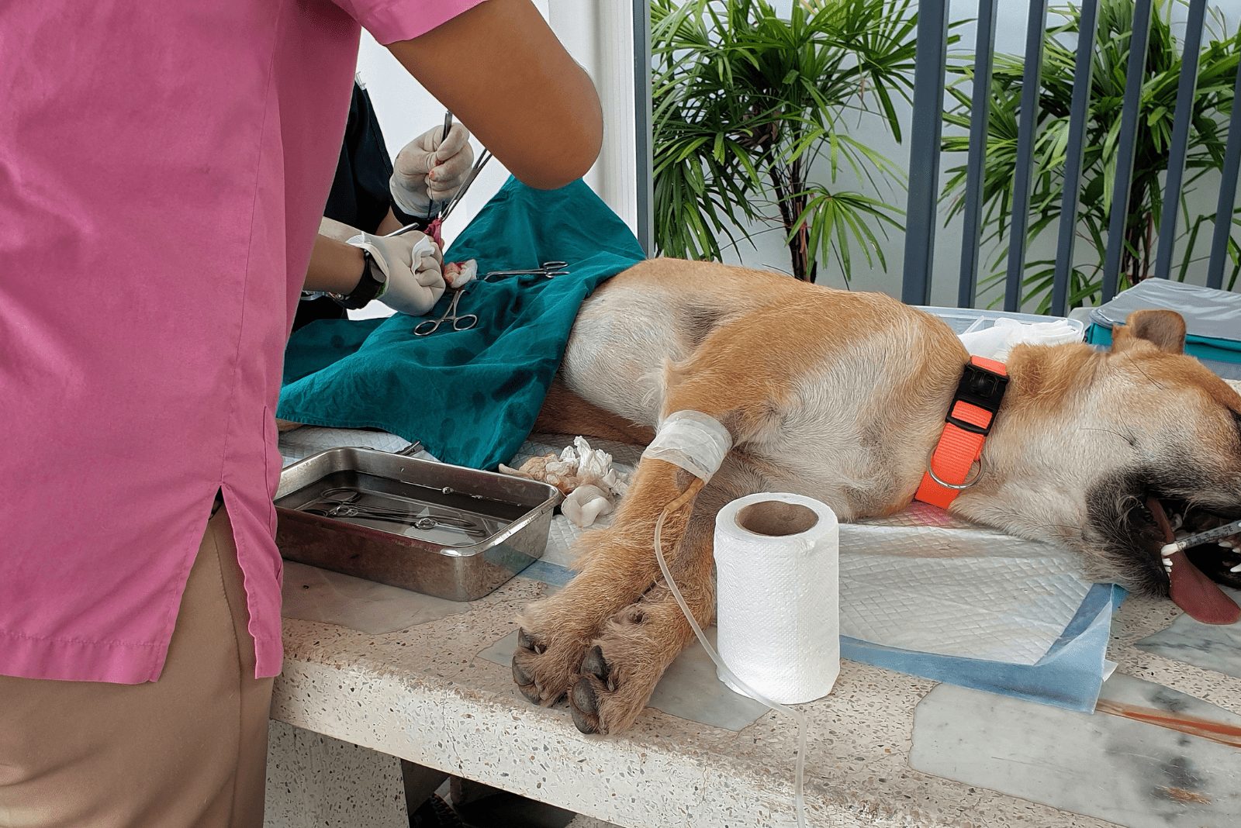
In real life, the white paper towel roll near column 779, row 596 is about 12.1 cm long.
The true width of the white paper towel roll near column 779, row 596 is 7.0 cm.
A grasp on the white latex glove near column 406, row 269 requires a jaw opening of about 9.0 cm.
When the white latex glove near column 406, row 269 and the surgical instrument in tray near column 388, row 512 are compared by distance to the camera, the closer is the surgical instrument in tray.
